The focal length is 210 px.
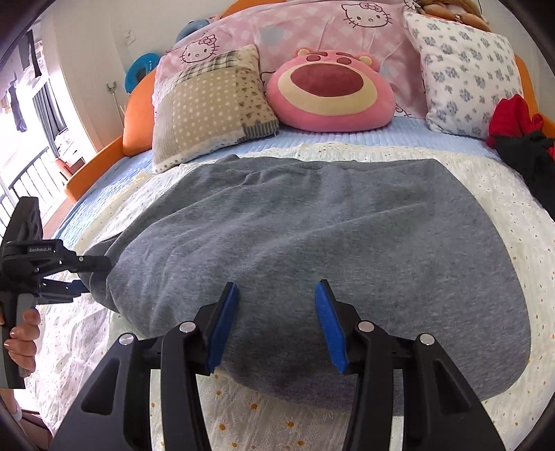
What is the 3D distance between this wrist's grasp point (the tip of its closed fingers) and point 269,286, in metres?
0.008

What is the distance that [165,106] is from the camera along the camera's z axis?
0.501 metres

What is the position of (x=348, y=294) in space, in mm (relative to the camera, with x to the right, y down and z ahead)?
(42, 38, 119)

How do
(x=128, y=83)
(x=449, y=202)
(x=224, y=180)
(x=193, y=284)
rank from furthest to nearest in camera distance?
1. (x=128, y=83)
2. (x=224, y=180)
3. (x=449, y=202)
4. (x=193, y=284)

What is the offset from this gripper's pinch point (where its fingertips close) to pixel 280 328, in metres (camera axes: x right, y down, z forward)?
(0.001, 0.016, -0.022)

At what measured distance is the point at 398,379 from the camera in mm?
74

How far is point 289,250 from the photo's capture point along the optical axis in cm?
14.3

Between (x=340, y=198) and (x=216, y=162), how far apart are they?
213 millimetres

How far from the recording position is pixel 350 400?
3.13 inches

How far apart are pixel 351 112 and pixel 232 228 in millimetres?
406

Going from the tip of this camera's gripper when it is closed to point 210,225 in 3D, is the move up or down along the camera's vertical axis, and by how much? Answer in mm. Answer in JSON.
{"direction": "up", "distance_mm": 41}

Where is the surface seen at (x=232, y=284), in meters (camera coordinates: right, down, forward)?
(-0.026, 0.031, 0.117)

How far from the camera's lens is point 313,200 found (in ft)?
0.719

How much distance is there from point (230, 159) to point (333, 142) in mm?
210

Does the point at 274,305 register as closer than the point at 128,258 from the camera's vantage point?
Yes

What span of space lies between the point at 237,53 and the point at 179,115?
0.843ft

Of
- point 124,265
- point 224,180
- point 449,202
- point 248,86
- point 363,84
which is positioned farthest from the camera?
point 248,86

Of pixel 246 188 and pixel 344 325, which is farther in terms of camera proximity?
pixel 246 188

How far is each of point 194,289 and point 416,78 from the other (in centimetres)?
80.6

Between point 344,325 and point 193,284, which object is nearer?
point 344,325

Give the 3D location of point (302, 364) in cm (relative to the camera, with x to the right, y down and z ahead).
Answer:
(1.3, 7.0, 9.6)

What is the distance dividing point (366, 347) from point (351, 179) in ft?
0.651

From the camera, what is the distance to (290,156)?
388mm

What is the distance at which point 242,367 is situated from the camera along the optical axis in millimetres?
103

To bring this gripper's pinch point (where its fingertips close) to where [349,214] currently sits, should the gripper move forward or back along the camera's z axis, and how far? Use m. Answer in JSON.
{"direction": "forward", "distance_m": 0.055}

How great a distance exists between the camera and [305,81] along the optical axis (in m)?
0.412

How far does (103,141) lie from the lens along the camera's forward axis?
94.6 cm
